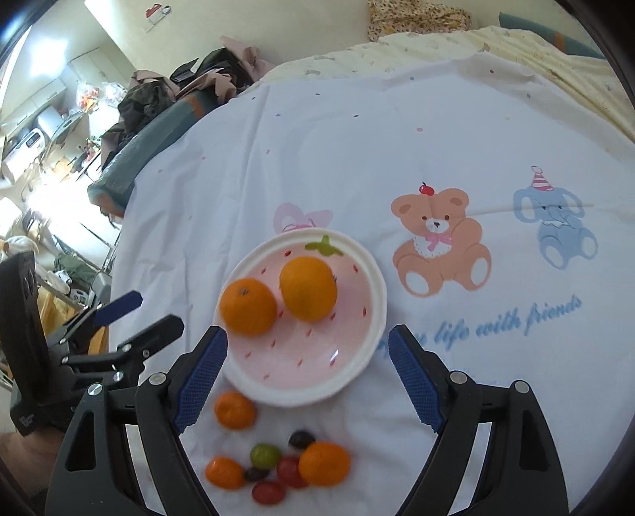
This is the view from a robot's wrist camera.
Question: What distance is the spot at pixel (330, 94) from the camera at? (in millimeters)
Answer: about 480 millimeters

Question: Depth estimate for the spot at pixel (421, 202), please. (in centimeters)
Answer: about 25.8 centimeters

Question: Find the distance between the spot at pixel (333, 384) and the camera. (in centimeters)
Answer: about 19.4 centimeters

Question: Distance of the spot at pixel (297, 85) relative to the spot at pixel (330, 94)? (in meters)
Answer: about 0.129 meters

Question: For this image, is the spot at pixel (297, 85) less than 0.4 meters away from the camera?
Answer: no

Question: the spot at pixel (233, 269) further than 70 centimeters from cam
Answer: no

